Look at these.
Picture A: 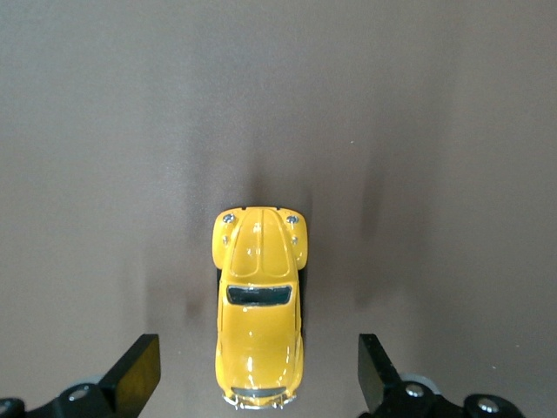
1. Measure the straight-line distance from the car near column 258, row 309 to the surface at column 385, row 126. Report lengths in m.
0.114 meters.
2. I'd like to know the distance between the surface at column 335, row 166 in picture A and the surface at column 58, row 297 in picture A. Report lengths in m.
0.165 meters.
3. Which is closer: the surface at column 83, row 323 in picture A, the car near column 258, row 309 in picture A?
The car near column 258, row 309 in picture A.
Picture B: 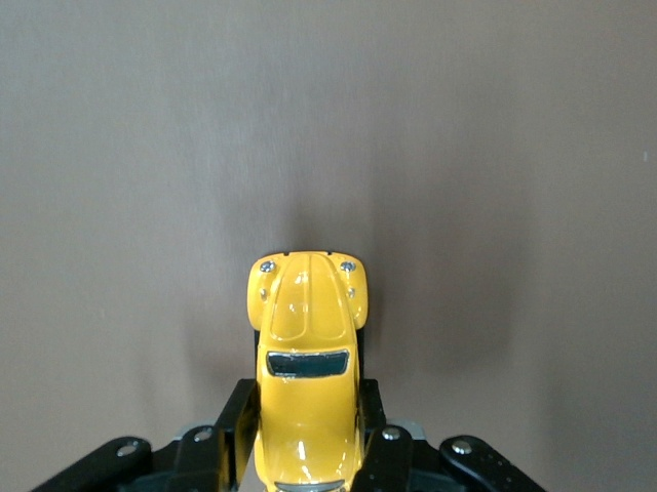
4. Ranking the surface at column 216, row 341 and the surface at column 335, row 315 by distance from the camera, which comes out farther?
The surface at column 216, row 341.
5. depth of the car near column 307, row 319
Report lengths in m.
0.143 meters.
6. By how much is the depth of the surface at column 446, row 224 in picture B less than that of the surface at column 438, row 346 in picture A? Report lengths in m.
0.027 meters.
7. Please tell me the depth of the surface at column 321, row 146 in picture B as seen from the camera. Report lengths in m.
0.164 meters.
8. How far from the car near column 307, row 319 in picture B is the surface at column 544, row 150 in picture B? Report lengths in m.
0.122 meters.
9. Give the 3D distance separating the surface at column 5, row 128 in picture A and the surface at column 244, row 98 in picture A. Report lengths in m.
0.122 meters.
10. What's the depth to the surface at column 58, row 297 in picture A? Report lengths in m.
0.182 meters.
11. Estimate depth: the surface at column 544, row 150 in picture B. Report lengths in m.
0.167 meters.
